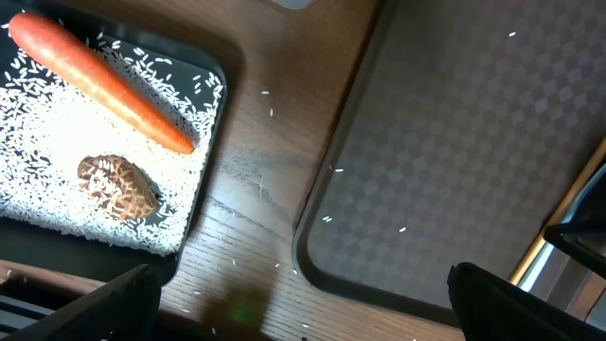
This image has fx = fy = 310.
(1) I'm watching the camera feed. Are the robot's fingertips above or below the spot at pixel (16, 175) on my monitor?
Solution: The robot's fingertips appear below the spot at pixel (16, 175) in the image.
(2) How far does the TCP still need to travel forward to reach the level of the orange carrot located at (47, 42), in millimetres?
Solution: 151 millimetres.
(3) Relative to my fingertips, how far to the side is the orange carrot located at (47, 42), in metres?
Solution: Looks like 0.173 metres to the left.
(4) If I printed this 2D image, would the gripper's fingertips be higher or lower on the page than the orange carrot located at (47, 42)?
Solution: The gripper's fingertips are lower in the 2D image.
